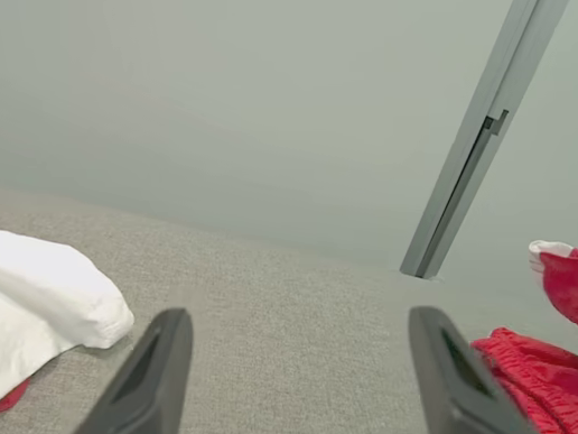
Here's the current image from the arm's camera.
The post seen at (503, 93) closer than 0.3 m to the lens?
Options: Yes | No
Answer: No
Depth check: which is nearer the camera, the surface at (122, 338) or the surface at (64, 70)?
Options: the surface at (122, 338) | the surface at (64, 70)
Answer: the surface at (122, 338)
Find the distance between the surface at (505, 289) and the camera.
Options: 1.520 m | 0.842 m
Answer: 0.842 m
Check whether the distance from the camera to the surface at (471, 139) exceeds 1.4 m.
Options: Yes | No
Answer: No
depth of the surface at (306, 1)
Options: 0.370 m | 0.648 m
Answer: 0.648 m
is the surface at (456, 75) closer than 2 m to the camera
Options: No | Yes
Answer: Yes
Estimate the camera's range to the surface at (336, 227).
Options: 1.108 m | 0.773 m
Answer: 0.773 m
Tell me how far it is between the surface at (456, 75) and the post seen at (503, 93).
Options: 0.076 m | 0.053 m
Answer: 0.076 m
